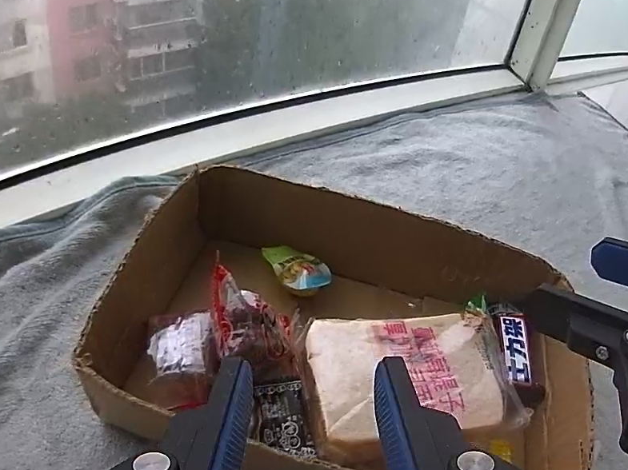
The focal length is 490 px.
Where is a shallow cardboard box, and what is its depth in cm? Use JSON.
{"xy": [363, 225], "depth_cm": 31.7}
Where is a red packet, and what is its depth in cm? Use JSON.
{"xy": [243, 320], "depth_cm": 23.5}
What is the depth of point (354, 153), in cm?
46.0
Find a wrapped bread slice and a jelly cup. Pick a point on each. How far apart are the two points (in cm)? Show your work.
Wrapped bread slice: pixel (435, 360), depth ≈ 24.9 cm
Jelly cup: pixel (299, 268), depth ≈ 30.4 cm
Gap across the image ≈ 8.6 cm
Depth gap = 30.4 - 24.9 = 5.5 cm
Straight-line distance = √(gap across the image² + depth gap²) = √(8.6² + 5.5²) = 10.2 cm
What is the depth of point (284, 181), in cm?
31.1
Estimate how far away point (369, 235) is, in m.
0.321
